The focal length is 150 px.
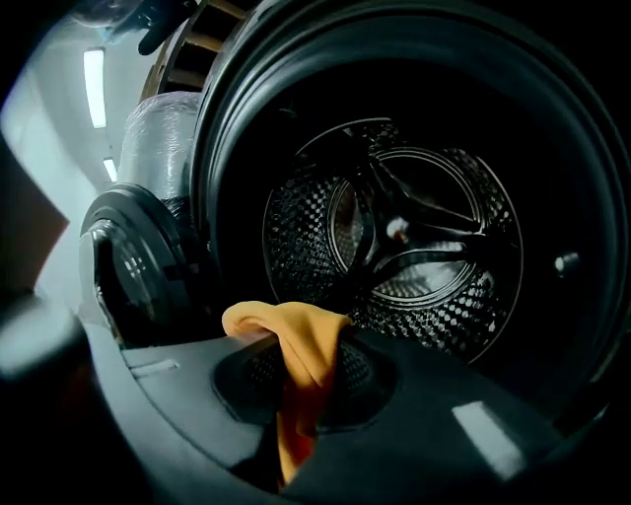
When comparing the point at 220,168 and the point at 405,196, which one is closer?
the point at 220,168

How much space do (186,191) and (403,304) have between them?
30.33 inches

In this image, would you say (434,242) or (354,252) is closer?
(434,242)

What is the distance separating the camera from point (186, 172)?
0.325 m

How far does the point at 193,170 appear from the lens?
0.515 feet

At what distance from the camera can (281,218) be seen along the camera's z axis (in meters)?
0.387

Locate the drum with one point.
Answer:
(414, 237)

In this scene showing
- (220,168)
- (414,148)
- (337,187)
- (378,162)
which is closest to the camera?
(220,168)

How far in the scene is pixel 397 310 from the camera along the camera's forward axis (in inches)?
17.80

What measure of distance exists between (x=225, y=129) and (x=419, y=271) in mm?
552

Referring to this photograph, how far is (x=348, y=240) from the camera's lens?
0.540 m

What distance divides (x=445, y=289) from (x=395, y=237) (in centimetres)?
23.2

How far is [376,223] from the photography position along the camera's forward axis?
0.468 meters

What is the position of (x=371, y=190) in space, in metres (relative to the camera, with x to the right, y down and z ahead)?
(0.195, -0.202, 0.464)

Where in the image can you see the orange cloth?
(296, 340)

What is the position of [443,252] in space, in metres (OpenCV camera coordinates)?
(0.374, 0.007, 0.349)

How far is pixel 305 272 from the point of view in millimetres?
479

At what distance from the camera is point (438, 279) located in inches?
14.85

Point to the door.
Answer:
(138, 270)

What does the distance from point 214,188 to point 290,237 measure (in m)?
0.295
